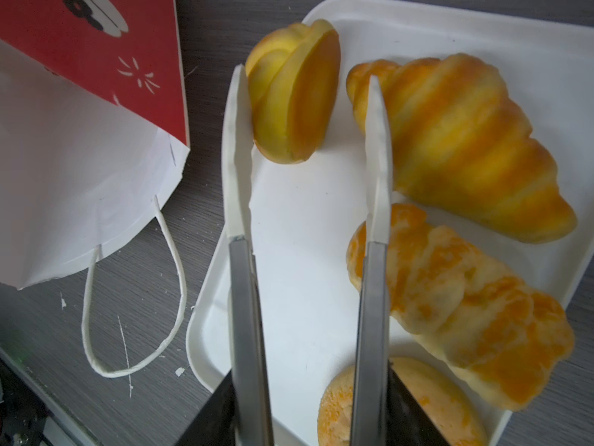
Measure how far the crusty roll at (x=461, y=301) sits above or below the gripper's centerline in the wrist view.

3 millimeters up

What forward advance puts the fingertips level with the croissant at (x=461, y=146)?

68 millimeters

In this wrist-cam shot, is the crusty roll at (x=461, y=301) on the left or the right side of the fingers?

Right

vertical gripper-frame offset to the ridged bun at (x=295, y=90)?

89 millimeters up

